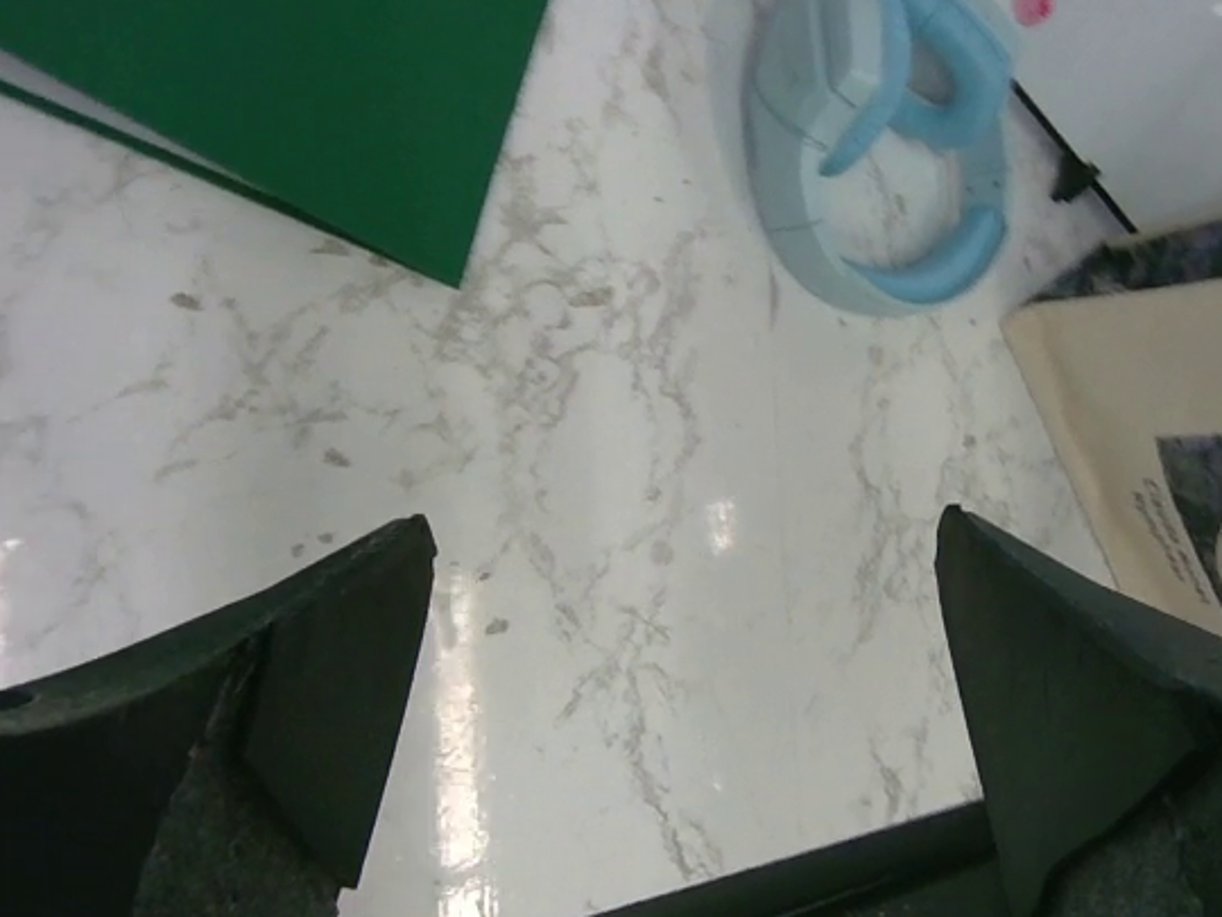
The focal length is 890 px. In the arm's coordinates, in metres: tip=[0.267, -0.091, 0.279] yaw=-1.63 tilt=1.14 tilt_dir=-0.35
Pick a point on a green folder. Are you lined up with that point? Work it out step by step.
Green folder: pixel (317, 39)
Where the gripper would land if lowered vertically: (352, 568)
Error right in the picture: about -0.034 m
Error up in the picture: about 0.217 m
Picture right, in the arm's axes = (cos(yaw), sin(yaw)) = (cos(-1.63), sin(-1.63)) = (-0.059, -0.998)
Picture up, in the arm's axes = (-sin(yaw), cos(yaw)) = (0.998, -0.059)
Move = error right * picture right + error up * picture up = -0.034 * (-0.059, -0.998) + 0.217 * (0.998, -0.059) = (0.219, 0.021) m
Goal = tip + move = (0.267, -0.091) + (0.219, 0.021) = (0.486, -0.070) m
Length of the move = sqrt(0.219^2 + 0.021^2) = 0.220 m
Lined up (within 0.02 m)? 0.220 >= 0.02, so no
